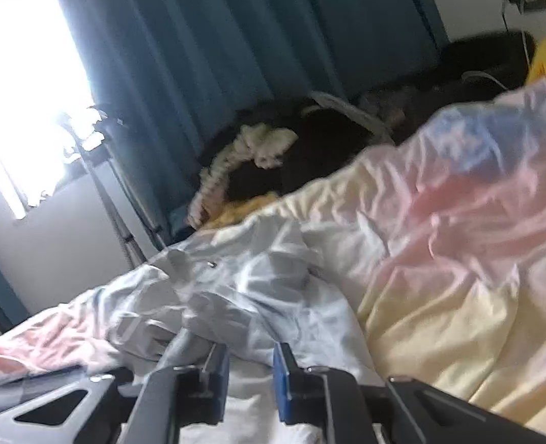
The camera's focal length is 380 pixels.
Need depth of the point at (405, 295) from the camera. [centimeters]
Approximately 34.0 centimeters.

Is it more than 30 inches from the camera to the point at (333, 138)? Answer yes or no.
yes

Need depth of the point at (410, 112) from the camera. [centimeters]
Estimated at 107.4 centimeters.

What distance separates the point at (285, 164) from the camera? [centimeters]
Looks like 124.2 centimeters.

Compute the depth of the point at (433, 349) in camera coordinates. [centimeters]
Looks like 26.4 centimeters.

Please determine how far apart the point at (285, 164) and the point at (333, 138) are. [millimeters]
Somewhere around 198 millimeters.

